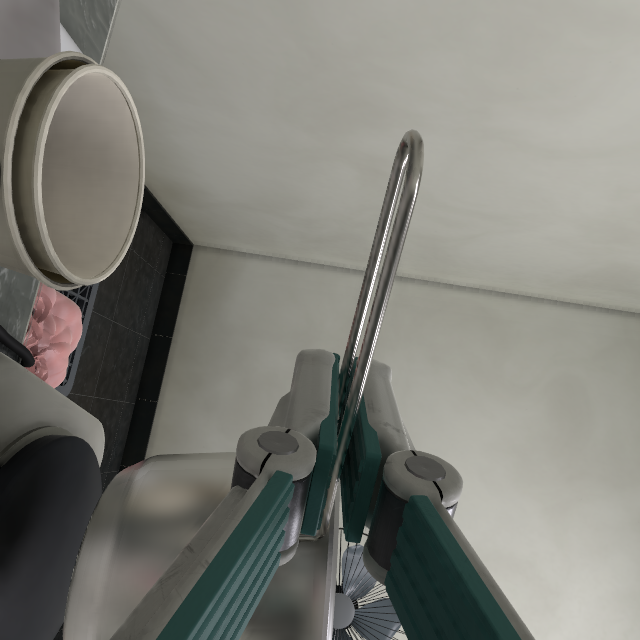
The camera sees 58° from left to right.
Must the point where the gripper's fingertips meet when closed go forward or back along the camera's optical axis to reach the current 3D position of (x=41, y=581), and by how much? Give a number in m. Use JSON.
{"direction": "forward", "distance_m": 0.063}

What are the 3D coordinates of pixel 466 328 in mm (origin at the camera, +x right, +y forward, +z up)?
(654, 2591, -38)

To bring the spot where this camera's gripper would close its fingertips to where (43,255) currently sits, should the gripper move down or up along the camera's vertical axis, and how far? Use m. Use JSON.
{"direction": "up", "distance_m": 0.047}

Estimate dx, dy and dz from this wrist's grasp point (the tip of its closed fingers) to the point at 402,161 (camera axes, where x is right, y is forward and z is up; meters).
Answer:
(0.013, -0.039, 0.063)

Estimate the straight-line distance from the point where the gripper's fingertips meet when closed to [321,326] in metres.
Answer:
2.458

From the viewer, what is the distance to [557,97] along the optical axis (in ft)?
3.939

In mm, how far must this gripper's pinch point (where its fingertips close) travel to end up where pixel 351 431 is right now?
26

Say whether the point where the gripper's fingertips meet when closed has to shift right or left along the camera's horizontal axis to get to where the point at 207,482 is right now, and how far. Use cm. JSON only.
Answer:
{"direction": "left", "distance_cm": 4.1}

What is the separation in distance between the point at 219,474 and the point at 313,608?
0.169ft

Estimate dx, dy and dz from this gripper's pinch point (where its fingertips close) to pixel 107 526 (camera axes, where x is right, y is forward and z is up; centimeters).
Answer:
(-6.9, 0.4, -3.5)

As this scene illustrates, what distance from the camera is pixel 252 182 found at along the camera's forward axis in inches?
75.07

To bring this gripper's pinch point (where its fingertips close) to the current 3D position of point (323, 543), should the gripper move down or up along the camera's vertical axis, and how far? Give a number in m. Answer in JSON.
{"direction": "down", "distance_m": 0.038}

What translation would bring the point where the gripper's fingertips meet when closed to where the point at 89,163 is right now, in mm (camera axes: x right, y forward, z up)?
(-98, 62, 90)

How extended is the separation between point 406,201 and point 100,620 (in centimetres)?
14.1

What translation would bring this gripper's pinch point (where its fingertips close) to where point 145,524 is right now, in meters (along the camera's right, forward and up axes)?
(-0.057, 0.002, -0.034)

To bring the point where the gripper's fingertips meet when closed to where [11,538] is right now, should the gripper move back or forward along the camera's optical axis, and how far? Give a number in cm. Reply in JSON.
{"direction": "forward", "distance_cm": 3.6}

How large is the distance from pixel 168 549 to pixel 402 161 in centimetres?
12.5

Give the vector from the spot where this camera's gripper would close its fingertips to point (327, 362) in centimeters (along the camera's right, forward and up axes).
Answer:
(-0.3, 0.0, 1.4)

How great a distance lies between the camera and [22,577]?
0.716 feet

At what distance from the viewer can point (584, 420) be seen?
8.147 feet
